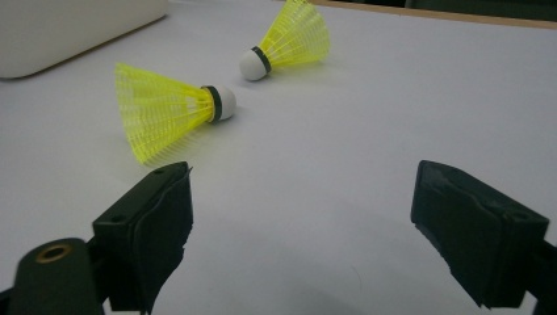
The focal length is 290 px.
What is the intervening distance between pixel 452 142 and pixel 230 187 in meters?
0.155

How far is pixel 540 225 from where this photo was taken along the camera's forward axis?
0.062m

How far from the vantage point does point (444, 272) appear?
0.436 feet

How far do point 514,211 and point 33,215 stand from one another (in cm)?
22.5

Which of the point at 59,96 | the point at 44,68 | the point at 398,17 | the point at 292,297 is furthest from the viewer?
the point at 398,17

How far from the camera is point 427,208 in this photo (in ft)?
0.296

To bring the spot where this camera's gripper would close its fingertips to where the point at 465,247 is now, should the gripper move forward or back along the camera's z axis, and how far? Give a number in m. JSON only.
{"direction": "back", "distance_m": 0.037}

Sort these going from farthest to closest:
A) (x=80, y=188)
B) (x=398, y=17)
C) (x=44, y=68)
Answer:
(x=398, y=17)
(x=44, y=68)
(x=80, y=188)

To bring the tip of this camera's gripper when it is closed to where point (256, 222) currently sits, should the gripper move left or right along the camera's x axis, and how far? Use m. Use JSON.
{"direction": "left", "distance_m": 0.020}

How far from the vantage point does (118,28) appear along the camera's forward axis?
35.6 cm

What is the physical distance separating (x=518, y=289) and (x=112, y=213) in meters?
0.098

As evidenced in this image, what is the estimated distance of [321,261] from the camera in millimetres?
139

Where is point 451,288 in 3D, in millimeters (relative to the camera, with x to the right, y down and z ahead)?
(79, 59, 128)

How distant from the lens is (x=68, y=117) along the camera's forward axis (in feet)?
0.790

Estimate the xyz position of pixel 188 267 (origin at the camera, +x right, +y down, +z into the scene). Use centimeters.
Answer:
(-4.4, 5.4, 14.0)

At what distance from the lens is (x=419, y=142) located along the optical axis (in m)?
0.199

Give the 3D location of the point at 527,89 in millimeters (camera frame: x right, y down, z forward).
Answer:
(213, -58, 241)

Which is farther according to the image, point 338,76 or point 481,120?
point 338,76

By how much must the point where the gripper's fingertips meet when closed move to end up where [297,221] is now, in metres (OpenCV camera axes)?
(0.002, 0.026, 0.044)

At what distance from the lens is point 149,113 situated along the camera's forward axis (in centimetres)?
18.0

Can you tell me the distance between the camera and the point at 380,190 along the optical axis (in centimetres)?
16.9

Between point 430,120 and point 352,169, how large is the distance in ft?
0.278

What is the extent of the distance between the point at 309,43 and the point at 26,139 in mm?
245

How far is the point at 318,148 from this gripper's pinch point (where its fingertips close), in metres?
0.089

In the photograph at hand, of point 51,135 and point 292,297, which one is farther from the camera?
point 51,135

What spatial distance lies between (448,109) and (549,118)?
0.070 metres

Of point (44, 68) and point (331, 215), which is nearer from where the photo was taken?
point (331, 215)
